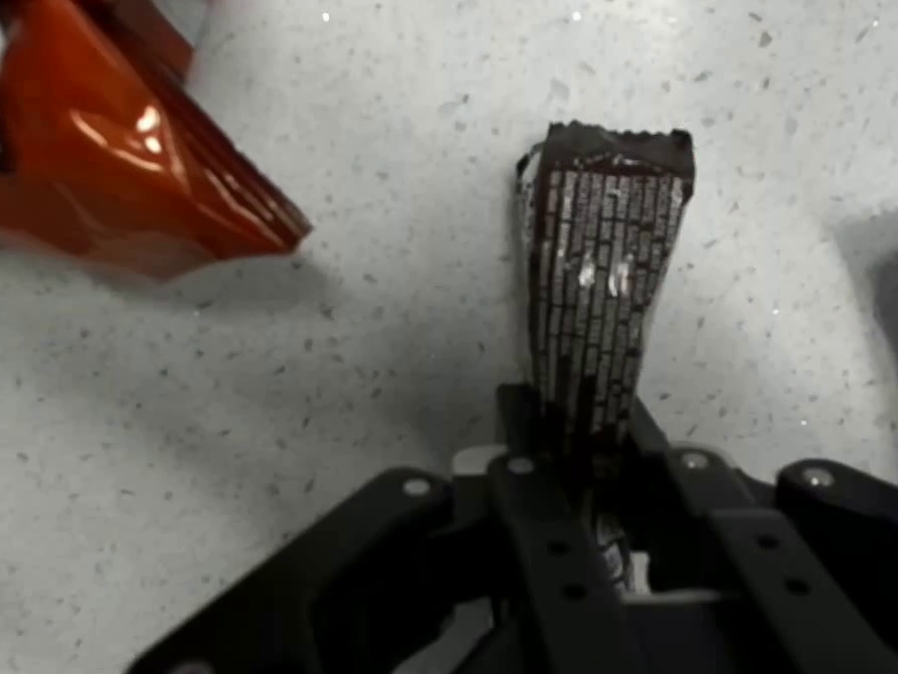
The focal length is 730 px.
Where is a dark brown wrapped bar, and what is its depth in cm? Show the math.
Position in the image: (607, 261)
Opposite edges: (583, 449), (609, 131)
Apparent size = √((609 − 583)² + (449 − 131)²) = 319 px
Physical size ≈ 6.1 cm
Depth = focal length × physical size / apparent size = 730 × 6.1 / 319 = 14.0 cm
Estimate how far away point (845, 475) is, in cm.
11.9
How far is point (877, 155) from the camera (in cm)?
16.0
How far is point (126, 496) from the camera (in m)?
0.194
